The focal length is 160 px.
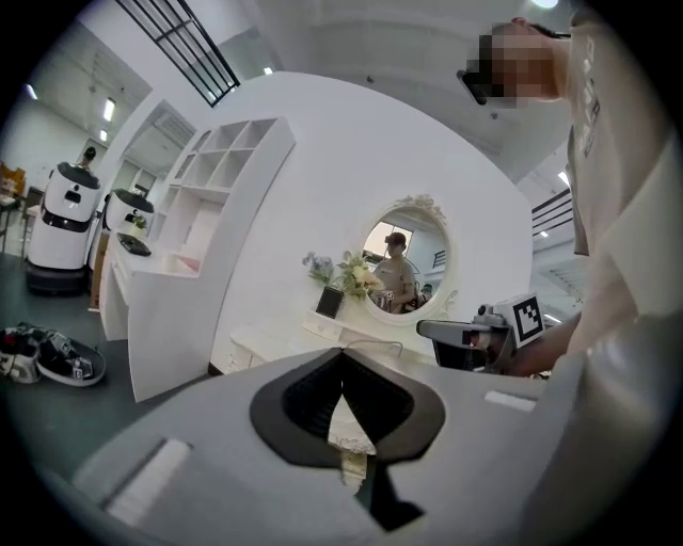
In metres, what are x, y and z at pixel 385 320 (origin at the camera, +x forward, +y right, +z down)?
(0.767, 0.222, 0.248)

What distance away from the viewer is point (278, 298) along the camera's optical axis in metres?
0.908

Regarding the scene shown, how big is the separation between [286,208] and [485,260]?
126.4 centimetres

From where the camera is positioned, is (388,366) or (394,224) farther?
(394,224)

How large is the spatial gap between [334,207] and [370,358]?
0.943m

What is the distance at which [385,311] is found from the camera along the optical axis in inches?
30.87

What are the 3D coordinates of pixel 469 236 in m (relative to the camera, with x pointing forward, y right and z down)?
(0.779, 0.742, -0.202)

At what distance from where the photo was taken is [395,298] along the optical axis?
824 mm

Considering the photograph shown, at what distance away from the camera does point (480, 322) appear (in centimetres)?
20.4

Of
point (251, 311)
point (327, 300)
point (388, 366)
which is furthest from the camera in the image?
point (251, 311)

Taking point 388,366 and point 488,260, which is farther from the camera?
point 488,260

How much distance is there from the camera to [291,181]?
1.009 m

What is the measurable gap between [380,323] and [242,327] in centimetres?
61.3

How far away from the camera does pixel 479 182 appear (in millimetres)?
812

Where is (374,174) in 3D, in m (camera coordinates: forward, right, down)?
(0.914, 0.207, -0.611)

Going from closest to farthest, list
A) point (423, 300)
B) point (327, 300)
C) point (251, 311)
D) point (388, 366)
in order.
point (388, 366) < point (327, 300) < point (423, 300) < point (251, 311)

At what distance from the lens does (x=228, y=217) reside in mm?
812

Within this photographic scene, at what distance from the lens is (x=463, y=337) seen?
0.177 m

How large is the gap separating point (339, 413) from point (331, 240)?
786 mm

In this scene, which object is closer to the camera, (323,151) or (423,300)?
(423,300)

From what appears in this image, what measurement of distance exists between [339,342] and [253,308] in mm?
604

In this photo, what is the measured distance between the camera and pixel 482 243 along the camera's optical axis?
76.3 cm

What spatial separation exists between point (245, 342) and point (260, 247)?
70.6cm
